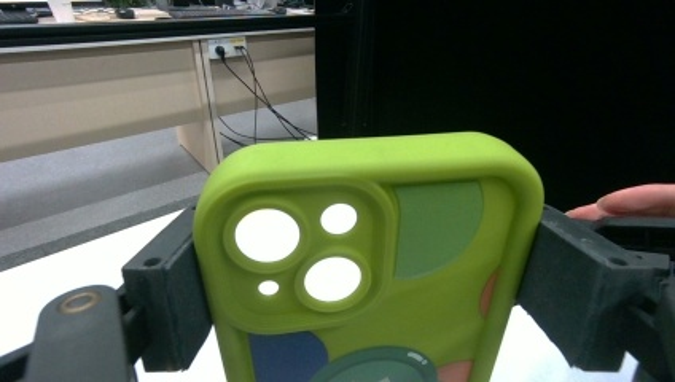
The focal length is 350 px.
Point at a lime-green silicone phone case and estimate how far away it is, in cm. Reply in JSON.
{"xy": [363, 234], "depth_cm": 7.7}
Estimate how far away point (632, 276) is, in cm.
6.4
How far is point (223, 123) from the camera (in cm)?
226.1
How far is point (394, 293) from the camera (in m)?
0.084
